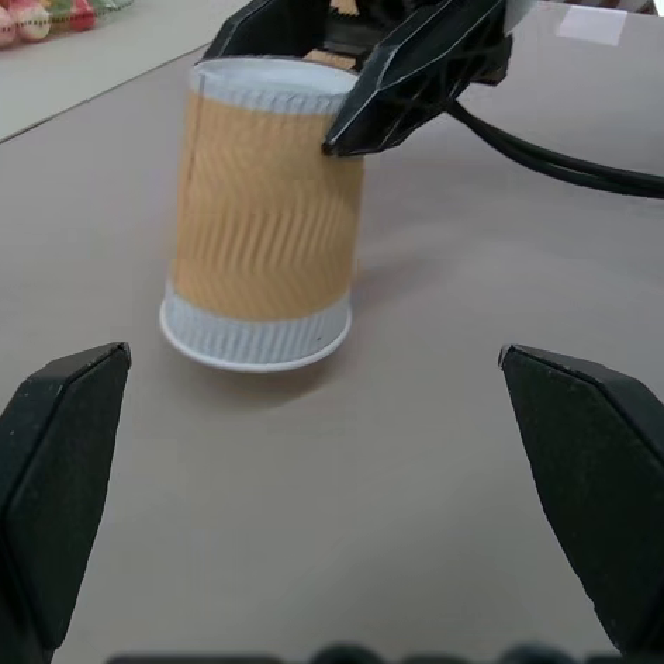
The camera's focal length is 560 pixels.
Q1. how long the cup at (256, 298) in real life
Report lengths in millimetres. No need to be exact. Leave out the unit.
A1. 102

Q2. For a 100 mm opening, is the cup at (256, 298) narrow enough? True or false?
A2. True.

